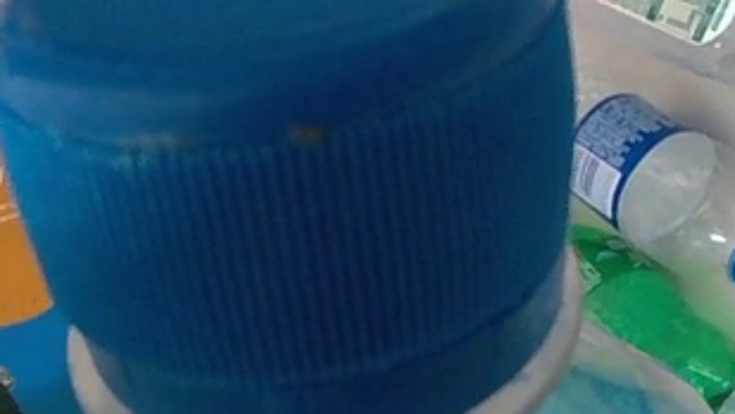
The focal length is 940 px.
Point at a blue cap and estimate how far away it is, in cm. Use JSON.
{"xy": [281, 105], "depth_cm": 5.5}
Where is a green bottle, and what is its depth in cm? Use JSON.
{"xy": [633, 303], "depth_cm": 41.0}
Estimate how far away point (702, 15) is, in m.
0.375
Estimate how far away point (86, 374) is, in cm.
7.3
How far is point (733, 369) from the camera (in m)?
0.383
